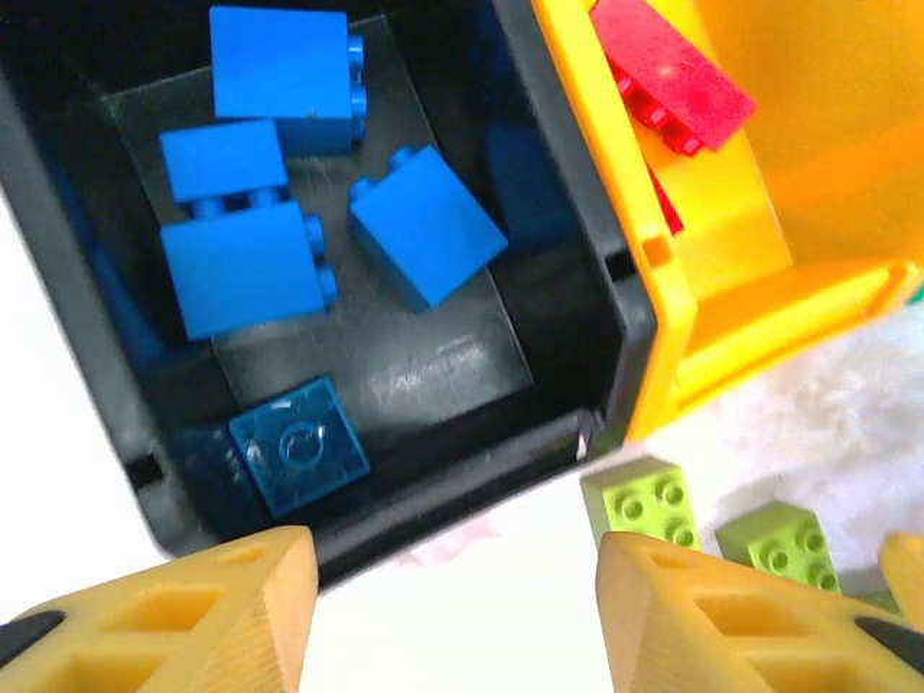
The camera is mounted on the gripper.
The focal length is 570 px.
Q: What's the fingertip-to-target distance if the target is the lime green brick seen at (640, 497)? Answer in millimetres.
A: The lime green brick seen at (640, 497) is located 120mm from the end effector's fingertips.
Q: Left or right: where is the blue brick seen at (296, 441) relative to the jaws?
A: Measured against the claw, the blue brick seen at (296, 441) lies left.
Q: TCP to the orange-yellow bin seen at (800, 246), side/vertical/depth components? Answer in millimetres.
A: In the tool frame, the orange-yellow bin seen at (800, 246) is offset from the fingertips by 136mm right, 11mm up and 151mm forward.
Q: Quick one: depth of the blue brick seen at (296, 441)? Answer in millimetres.
A: The image puts the blue brick seen at (296, 441) at a depth of 172mm.
Q: Would the black bin seen at (477, 397) remain out ahead of the end effector after it moves 130mm forward? Yes or no?
A: No
